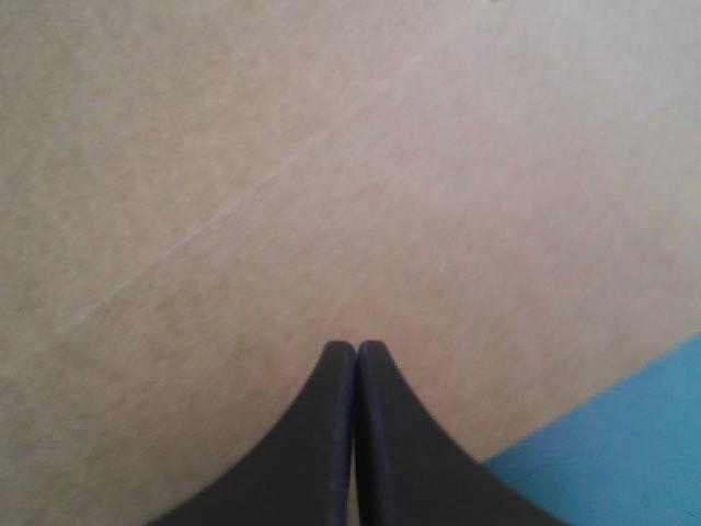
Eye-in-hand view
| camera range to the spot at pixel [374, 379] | 9.8 cm. |
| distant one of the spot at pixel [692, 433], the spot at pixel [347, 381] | The spot at pixel [692, 433]. |
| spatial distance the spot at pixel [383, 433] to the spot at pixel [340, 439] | 0.7 cm. |
